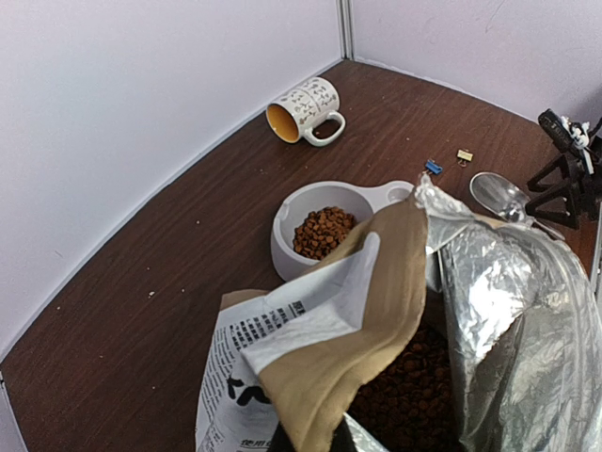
The front-to-back separation from pixel 398,191 back to pixel 200,139 is nineteen centimetres.
The front-to-back separation from pixel 134,204 back to pixel 402,89 is eleven centimetres.
The front-to-back separation from pixel 185,91 back to pixel 330,36 is twenty-one centimetres.
